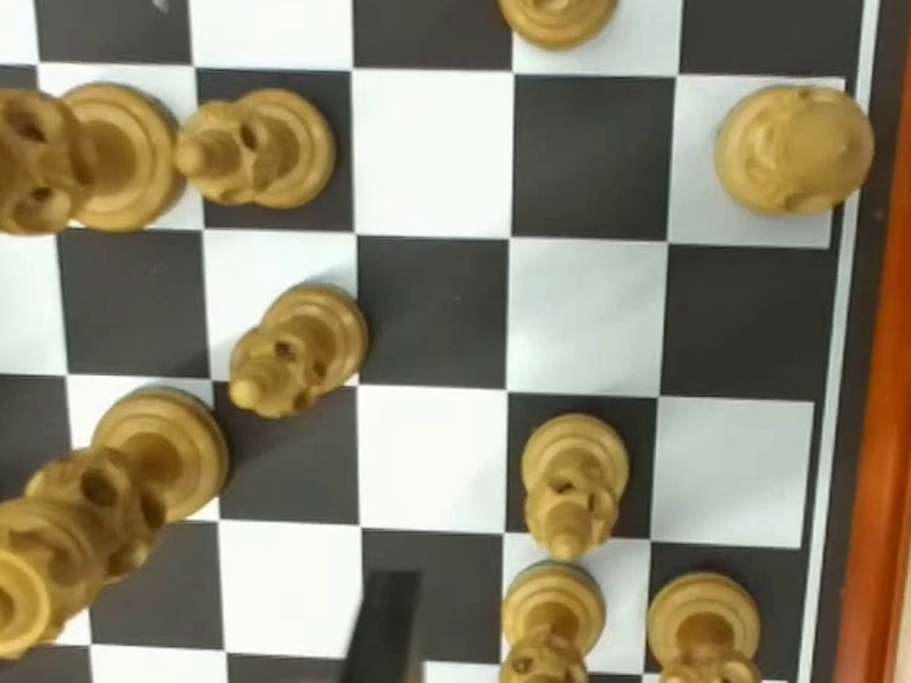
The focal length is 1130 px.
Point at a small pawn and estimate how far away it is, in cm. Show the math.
Pixel: (297, 356)
Edge pixels: (261, 320), (331, 390)
Span in the image = √((331 − 261)² + (390 − 320)²) = 99 px
Real span ≈ 2.2 cm
Distance = focal length × real span ÷ span in the image = 1130 × 2.2 ÷ 99 = 25.1 cm
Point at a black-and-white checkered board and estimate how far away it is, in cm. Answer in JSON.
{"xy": [550, 258], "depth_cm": 28.5}
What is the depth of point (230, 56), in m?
0.278
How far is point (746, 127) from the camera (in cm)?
25.7
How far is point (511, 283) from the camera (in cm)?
28.8
